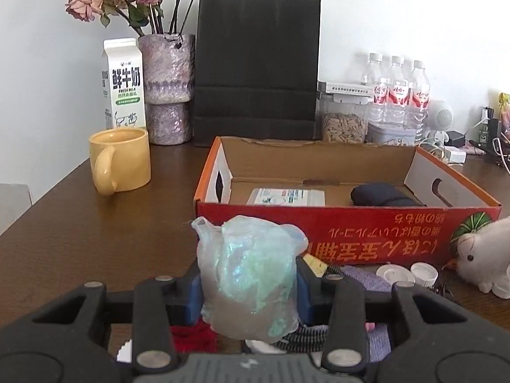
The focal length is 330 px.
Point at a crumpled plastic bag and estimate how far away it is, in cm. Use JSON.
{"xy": [249, 280], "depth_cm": 12.0}
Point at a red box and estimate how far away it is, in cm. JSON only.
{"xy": [347, 228], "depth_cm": 28.1}
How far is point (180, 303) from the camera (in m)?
0.095
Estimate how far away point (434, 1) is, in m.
0.663
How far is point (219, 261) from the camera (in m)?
0.122
